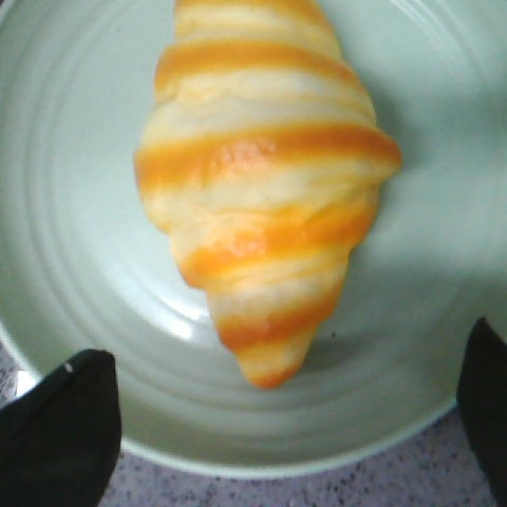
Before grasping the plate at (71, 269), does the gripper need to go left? Yes.
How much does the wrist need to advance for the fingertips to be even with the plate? 0.08 m.
